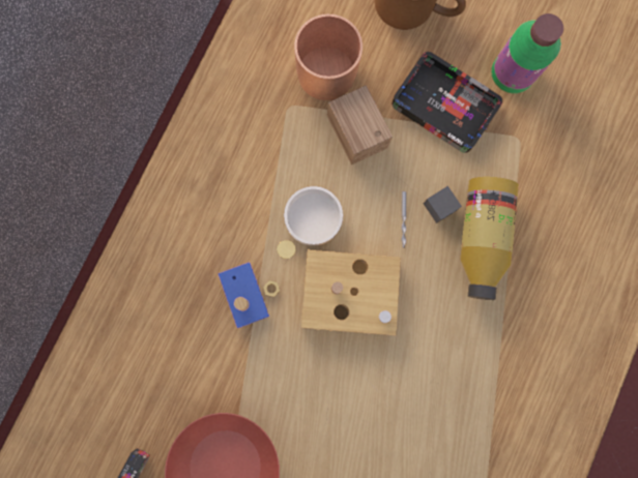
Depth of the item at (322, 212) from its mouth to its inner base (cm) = 2.2
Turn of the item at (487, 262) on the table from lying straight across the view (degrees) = 82
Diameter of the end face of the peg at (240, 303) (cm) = 1.3
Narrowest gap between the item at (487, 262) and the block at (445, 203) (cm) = 0.5
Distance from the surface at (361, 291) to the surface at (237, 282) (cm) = 13.7
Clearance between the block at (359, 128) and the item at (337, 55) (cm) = 1.2
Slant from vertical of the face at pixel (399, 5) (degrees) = 0
